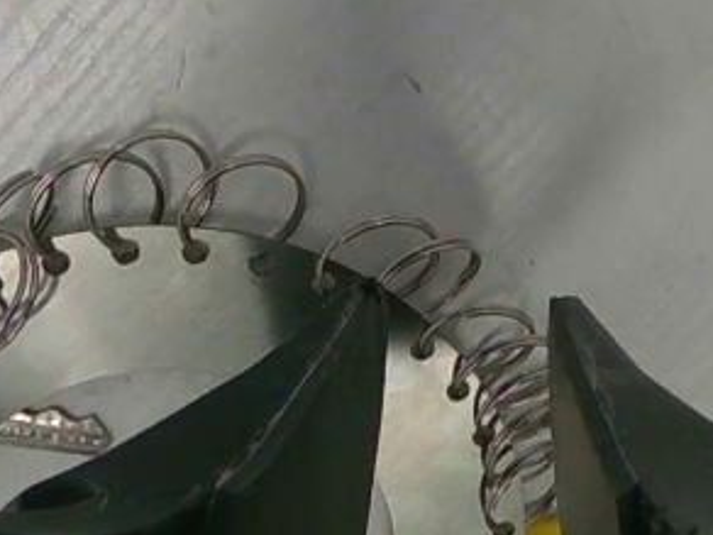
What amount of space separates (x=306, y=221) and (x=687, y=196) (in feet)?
0.24

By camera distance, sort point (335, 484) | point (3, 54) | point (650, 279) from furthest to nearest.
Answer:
point (650, 279) → point (3, 54) → point (335, 484)

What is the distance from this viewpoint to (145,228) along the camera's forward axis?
17.6 cm

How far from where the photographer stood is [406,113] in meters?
0.17

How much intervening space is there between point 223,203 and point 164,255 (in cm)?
1.4

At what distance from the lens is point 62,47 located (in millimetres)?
165

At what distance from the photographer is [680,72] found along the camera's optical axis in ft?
0.57

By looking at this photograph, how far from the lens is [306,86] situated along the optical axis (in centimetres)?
17.0

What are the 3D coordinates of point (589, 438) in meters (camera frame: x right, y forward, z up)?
(0.022, 0.090, -0.016)

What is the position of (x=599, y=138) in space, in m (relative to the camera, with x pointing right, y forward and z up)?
(0.046, 0.177, 0.024)

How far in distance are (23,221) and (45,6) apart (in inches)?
1.46

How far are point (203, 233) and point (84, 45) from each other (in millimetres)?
38

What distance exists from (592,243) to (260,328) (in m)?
0.07

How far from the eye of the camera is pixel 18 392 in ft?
0.61

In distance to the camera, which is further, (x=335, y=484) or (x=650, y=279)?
(x=650, y=279)

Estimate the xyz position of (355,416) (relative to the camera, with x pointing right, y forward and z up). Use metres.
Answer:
(0.000, 0.123, -0.019)

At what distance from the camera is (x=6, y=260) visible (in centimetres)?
17.6

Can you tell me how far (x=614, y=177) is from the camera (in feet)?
0.59

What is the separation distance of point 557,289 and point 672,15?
57 mm

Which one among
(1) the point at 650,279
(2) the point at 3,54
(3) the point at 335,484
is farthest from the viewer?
(1) the point at 650,279

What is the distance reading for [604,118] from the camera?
0.577ft

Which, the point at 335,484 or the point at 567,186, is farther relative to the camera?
the point at 567,186
